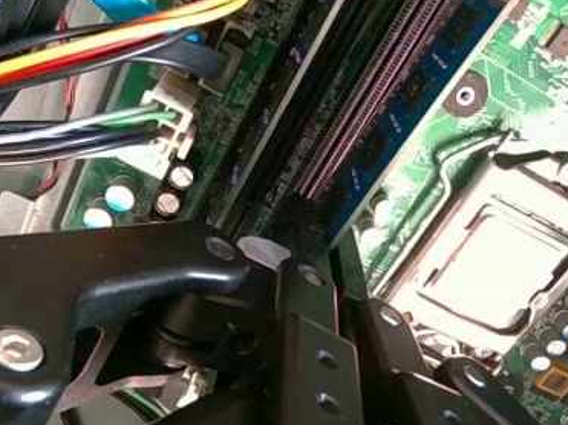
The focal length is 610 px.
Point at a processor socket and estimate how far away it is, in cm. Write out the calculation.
Position in the image: (516, 239)
Opposite edges: (438, 331), (560, 188)
Size in pixels = sqrt((560 - 438)^2 + (331 - 188)^2) = 188 px
True size: about 5.5 cm
Distance from the camera = focal length * true size / size in pixels = 610 * 5.5 / 188 = 17.8 cm
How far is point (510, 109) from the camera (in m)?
0.159
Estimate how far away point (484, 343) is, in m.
0.193
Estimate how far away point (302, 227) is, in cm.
14.8
